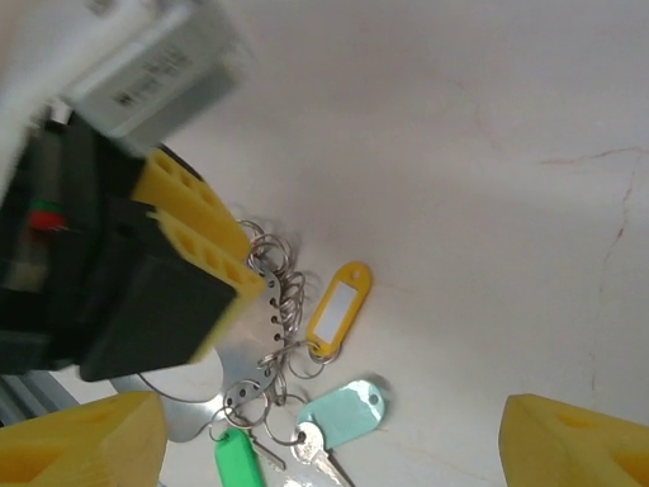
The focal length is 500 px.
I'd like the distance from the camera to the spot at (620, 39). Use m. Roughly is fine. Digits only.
0.21

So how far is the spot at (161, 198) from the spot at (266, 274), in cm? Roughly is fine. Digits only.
10

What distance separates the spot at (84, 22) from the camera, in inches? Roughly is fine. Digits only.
4

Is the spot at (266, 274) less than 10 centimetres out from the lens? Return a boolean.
False

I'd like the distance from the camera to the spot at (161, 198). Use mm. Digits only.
183

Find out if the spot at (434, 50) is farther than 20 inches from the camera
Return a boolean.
False

